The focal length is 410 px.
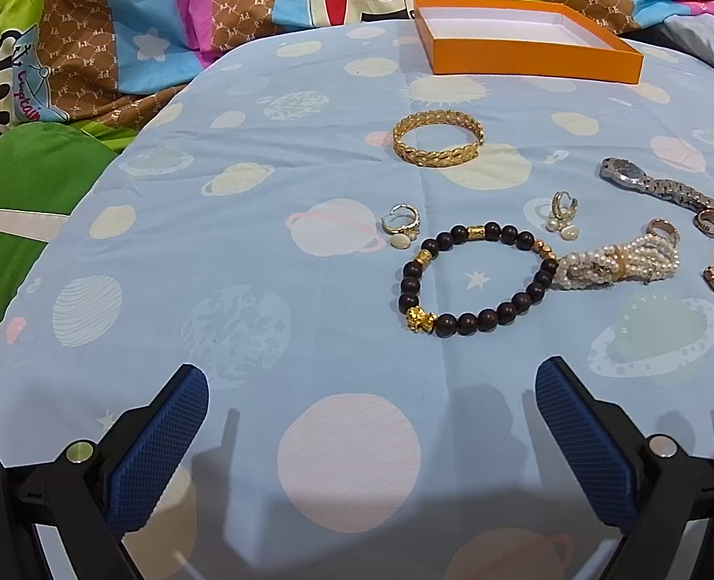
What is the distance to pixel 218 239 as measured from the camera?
0.201m

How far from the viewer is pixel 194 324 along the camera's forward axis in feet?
0.552

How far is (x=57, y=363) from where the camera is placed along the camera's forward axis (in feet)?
0.523

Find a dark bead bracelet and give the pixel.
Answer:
(472, 288)

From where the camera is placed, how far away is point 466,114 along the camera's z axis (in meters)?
0.242

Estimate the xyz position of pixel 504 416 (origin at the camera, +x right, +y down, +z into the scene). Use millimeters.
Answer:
(49, 44, 127)

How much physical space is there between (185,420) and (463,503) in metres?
0.085

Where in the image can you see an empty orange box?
(528, 40)

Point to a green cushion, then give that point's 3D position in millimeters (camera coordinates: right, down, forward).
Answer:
(30,205), at (-391, -87, 363)

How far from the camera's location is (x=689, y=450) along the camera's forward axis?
10.1cm

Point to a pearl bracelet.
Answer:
[615,266]

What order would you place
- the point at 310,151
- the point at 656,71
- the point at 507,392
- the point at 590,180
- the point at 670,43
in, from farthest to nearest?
1. the point at 670,43
2. the point at 656,71
3. the point at 310,151
4. the point at 590,180
5. the point at 507,392

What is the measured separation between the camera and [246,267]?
18.6 cm

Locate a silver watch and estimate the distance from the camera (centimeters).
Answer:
(661, 189), 17.9 centimeters

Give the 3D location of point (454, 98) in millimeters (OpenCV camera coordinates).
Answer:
(73, -141, 271)

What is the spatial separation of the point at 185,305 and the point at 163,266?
0.033 metres

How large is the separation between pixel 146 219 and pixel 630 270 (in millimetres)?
259

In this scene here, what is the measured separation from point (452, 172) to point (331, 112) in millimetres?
116

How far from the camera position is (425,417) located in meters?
0.132

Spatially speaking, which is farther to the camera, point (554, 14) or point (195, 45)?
point (195, 45)

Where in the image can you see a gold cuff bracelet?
[437,138]

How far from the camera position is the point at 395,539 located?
10.7 cm

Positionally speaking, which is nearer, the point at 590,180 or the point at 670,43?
the point at 590,180
